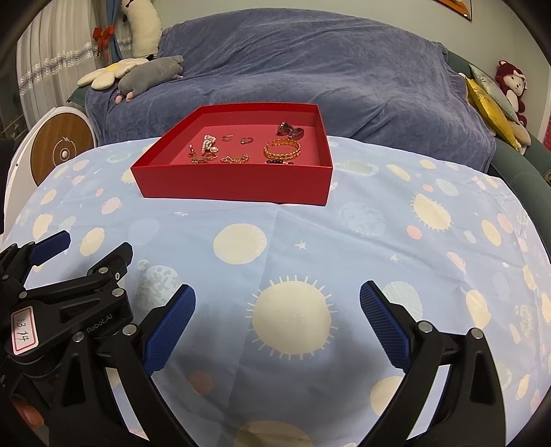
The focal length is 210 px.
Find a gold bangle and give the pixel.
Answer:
[282, 149]

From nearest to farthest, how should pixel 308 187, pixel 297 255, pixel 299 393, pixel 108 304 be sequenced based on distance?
pixel 108 304, pixel 299 393, pixel 297 255, pixel 308 187

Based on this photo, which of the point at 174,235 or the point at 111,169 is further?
the point at 111,169

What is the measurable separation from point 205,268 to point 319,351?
0.119 metres

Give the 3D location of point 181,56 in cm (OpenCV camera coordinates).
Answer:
(-60.6, -106.9, 94.4)

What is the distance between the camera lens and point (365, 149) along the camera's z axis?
332mm

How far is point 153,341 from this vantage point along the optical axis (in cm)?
6.0

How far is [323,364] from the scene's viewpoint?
0.405ft

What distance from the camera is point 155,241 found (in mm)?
199

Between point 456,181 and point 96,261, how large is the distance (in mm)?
568

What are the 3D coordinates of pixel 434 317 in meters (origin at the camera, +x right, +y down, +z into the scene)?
(0.143, 0.085, 0.137)

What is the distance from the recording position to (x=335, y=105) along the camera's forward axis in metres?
0.687

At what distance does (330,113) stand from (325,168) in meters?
0.642

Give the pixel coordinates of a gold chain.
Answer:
(232, 160)

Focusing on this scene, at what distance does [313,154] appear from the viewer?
31.0 centimetres

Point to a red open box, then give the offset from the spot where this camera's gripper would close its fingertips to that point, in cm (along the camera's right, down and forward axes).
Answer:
[238, 186], offset (-4.2, -7.7, 9.5)

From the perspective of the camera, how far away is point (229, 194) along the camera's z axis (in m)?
0.233

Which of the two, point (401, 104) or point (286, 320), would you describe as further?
point (401, 104)

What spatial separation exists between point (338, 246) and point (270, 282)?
0.243 feet

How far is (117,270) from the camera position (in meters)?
0.109
